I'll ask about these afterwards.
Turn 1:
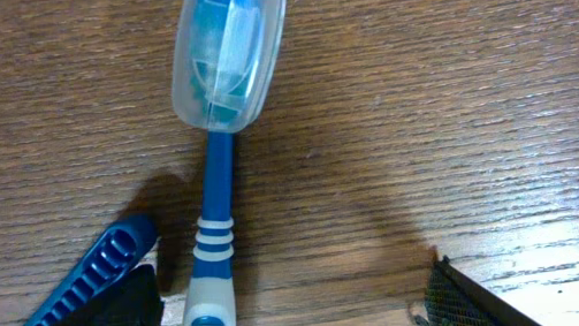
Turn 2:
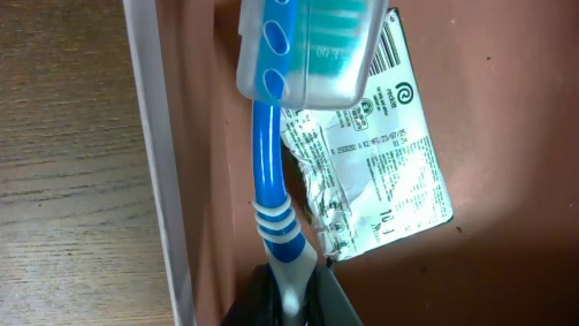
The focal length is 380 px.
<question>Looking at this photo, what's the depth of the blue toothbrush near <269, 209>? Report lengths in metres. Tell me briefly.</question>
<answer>0.085 m from the camera.</answer>
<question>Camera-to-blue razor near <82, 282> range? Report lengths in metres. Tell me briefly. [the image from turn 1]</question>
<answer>Somewhere near 0.100 m.</answer>
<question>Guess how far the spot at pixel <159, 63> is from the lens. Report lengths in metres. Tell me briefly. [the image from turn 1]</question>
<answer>Estimated at 0.088 m.</answer>
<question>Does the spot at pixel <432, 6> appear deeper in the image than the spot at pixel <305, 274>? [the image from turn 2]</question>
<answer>yes</answer>
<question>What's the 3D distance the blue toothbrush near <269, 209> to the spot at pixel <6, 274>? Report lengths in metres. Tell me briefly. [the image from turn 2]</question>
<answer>Just about 0.169 m.</answer>
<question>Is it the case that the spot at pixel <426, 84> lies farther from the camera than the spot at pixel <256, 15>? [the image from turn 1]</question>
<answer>yes</answer>
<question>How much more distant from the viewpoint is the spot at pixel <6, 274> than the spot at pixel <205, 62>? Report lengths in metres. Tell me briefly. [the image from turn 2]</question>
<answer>Looks like 0.041 m.</answer>
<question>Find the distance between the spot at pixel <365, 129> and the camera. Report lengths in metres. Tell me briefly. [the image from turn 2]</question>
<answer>Its depth is about 0.132 m.</answer>
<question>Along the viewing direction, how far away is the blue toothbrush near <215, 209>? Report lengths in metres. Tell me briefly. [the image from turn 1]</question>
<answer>The blue toothbrush near <215, 209> sits about 0.088 m away.</answer>
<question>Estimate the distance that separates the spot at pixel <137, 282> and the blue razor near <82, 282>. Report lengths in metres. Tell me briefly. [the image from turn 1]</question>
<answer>Around 0.025 m, point to point.</answer>
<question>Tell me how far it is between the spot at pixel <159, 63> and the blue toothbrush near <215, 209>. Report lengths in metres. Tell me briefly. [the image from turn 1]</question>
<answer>Straight line: 0.037 m.</answer>
